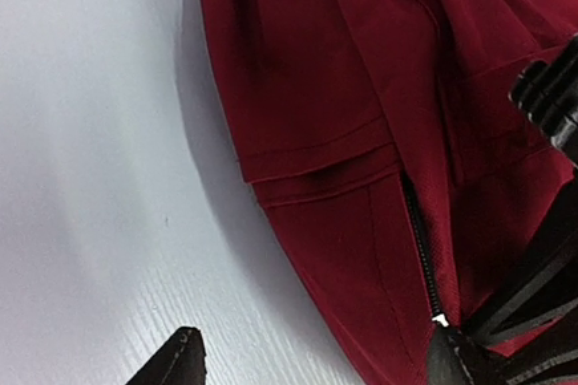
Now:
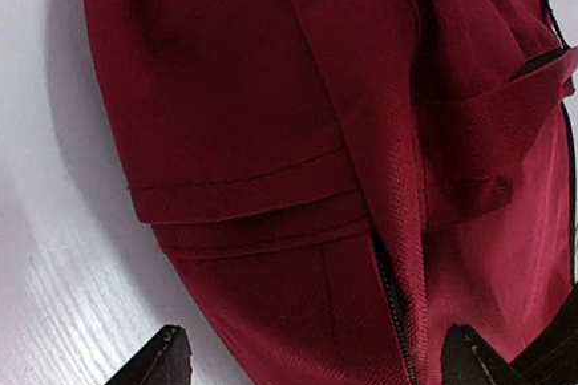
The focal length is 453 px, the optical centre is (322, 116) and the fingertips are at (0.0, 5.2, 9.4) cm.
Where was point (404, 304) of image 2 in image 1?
[426, 224]
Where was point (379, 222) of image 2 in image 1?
[406, 163]
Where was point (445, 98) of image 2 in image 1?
[463, 79]
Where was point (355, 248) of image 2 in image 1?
[390, 184]
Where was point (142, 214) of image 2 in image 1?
[246, 175]
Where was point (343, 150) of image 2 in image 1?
[382, 117]
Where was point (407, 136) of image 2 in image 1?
[429, 104]
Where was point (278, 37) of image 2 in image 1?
[339, 48]
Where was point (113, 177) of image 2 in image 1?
[228, 168]
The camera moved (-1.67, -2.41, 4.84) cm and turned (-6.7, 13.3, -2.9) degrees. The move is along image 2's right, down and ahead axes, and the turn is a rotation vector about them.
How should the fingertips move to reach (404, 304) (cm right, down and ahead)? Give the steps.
Match in image 1: (426, 224)
Lens distortion: noticeable, but triangulation still works here
With the camera's turn undone = (426, 224) rotated by (6.7, -13.3, 2.9) degrees = (314, 169)
Shift in y = 169 - 304 = -135 px
Pixels from centre = 169 - 116 = 53 px
Depth = (focal length * move down - pixels from centre * move ahead) / shift = (453 * (-2.41) - 53 * 4.84) / (-135) = (-1091.73 - 256.52) / (-135) = -1348.25 / (-135) = 10.0 cm
Right of the camera: about 2.0 cm
Down from the camera: about 4.5 cm
From the fingertips = (right, down, depth) - fingertips = (2.0, 4.5, 10.0) - (0.0, 5.2, 9.4) = (2.0, -0.7, 0.6) cm
Between the fingers? maybe
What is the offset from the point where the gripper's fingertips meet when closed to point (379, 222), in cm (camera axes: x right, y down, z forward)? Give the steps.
Match in image 1: (406, 163)
Lens distortion: small
With the camera's turn undone = (406, 163) rotated by (6.7, -13.3, 2.9) degrees = (299, 111)
Shift in y = 111 - 222 = -111 px
Pixels from centre = 111 - 116 = -5 px
Depth = (focal length * move down - pixels from centre * move ahead) / shift = (453 * (-2.41) - (-5) * 4.84) / (-111) = (-1091.73 - (-24.2)) / (-111) = -1067.53 / (-111) = 9.6 cm
Right of the camera = (x - centre x) * depth / focal length = (379 - 322) * 9.6 / 453 = 1.2 cm
Down from the camera = (y - centre y) * depth / focal length = (222 - 116) * 9.6 / 453 = 2.2 cm
From the fingertips = (right, down, depth) - fingertips = (1.2, 2.2, 9.6) - (0.0, 5.2, 9.4) = (1.2, -3.0, 0.2) cm
Between the fingers? no
